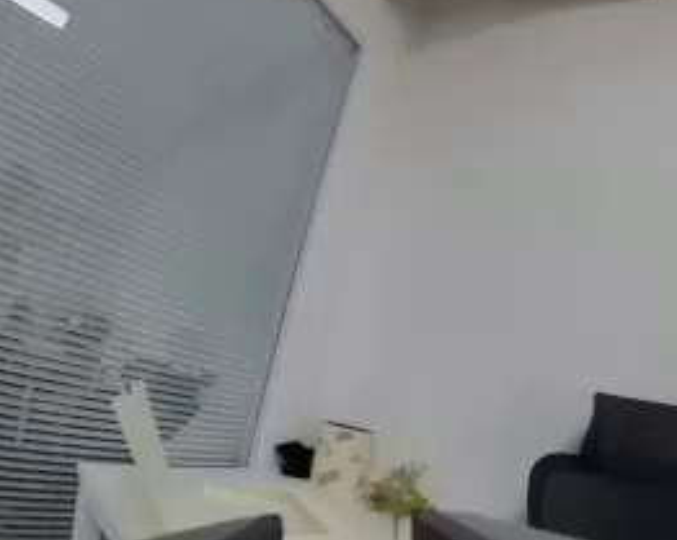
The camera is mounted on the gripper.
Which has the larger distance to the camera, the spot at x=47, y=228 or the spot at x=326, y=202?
The spot at x=326, y=202
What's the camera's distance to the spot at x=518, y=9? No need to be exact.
145 cm
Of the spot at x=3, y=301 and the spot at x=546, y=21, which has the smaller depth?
The spot at x=3, y=301
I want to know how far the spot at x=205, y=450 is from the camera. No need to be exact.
95 cm
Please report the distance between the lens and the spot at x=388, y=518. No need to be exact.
82 cm
